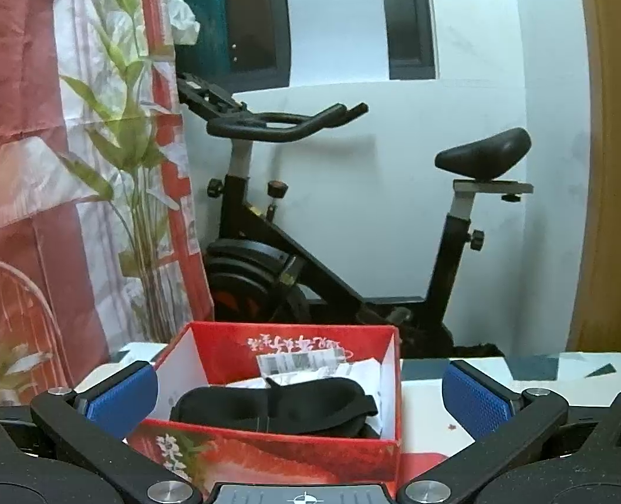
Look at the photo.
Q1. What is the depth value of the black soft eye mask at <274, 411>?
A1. 46.0 centimeters

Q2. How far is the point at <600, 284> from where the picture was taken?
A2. 67.3 centimeters

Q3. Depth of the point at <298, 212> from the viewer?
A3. 139.7 centimeters

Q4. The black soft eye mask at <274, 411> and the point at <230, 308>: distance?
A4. 79.4 centimeters

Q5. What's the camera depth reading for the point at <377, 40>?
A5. 130.2 centimeters

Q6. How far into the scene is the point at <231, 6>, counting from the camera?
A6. 143.2 centimeters

